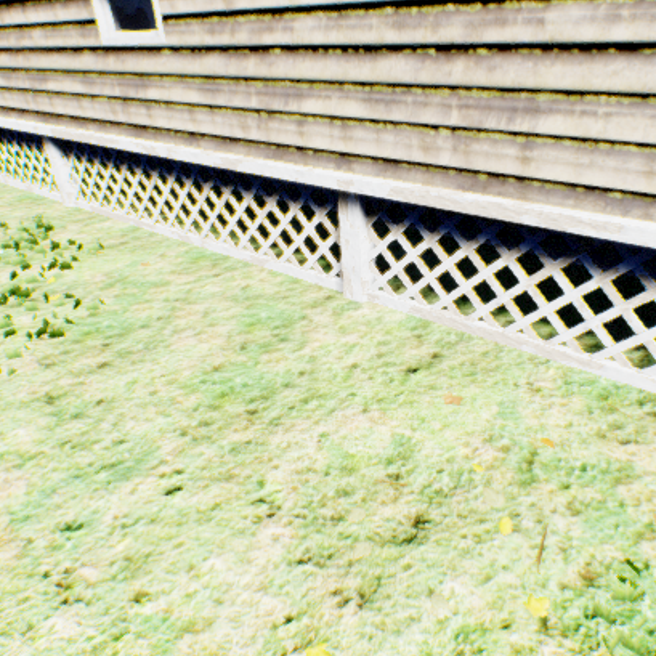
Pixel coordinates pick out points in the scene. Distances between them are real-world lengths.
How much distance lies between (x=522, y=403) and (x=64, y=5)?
581 cm

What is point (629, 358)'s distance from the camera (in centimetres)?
334

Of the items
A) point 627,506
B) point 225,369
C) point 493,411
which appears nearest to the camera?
point 627,506

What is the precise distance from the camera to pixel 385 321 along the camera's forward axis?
4.02m

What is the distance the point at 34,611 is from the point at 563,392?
2.87m

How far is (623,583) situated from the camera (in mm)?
2058

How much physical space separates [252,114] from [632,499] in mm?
3785

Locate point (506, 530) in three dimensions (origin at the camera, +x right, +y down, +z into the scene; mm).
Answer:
(818, 915, 2321)

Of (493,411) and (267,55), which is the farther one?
(267,55)

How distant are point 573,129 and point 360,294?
212 cm

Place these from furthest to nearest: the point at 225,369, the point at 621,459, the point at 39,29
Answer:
the point at 39,29 → the point at 225,369 → the point at 621,459

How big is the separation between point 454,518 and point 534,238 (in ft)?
5.84

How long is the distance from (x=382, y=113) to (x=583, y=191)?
4.69ft

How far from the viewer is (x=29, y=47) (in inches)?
242

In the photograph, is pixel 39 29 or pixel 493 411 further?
pixel 39 29

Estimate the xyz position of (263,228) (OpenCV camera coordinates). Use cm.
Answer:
(-73, -118, 609)

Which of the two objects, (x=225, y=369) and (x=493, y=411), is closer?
(x=493, y=411)

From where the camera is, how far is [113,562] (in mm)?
2413

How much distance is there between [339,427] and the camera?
3020mm

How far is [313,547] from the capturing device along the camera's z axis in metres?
2.36

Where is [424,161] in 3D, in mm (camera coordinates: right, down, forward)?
(652, -1121, 3328)

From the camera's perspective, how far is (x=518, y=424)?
114 inches

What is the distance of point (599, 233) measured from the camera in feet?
8.75
